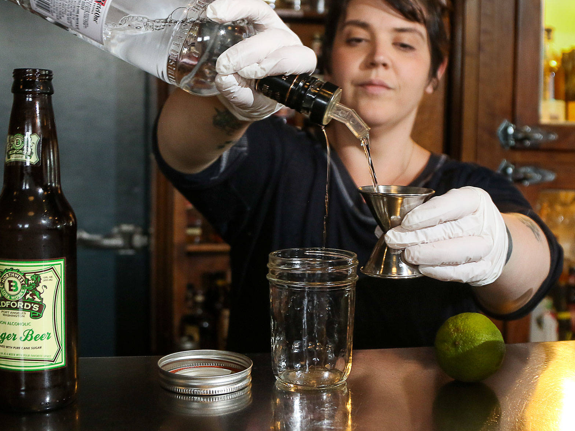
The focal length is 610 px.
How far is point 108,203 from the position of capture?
2.85 metres

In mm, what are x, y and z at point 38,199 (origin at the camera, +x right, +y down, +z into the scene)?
(-286, -18, 713)

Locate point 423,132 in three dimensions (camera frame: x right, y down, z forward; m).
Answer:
(0.49, -0.30, 2.21)

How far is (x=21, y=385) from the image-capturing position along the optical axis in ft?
2.39

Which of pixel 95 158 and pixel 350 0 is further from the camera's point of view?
pixel 95 158

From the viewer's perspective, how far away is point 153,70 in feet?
3.19

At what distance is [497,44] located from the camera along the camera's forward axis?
82.7 inches

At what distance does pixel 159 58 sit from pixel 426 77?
81cm

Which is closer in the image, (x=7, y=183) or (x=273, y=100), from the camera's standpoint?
(x=7, y=183)

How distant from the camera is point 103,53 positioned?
274 centimetres

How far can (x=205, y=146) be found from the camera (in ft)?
4.03

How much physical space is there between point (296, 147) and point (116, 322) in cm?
177

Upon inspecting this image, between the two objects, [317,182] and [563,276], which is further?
[563,276]

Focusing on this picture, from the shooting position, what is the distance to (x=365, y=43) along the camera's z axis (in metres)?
1.49

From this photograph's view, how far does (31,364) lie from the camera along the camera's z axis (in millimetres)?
717

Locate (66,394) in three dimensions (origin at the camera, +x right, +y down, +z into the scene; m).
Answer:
(-0.27, 0.22, 0.75)

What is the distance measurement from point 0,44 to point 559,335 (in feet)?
8.52

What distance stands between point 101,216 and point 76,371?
2.18 metres

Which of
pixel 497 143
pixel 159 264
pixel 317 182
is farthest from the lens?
pixel 159 264

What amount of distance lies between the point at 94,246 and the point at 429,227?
2.25m

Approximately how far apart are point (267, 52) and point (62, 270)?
1.37 ft

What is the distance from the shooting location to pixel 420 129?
7.22ft

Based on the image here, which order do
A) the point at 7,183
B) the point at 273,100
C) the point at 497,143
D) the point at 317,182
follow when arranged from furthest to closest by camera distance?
the point at 497,143, the point at 317,182, the point at 273,100, the point at 7,183
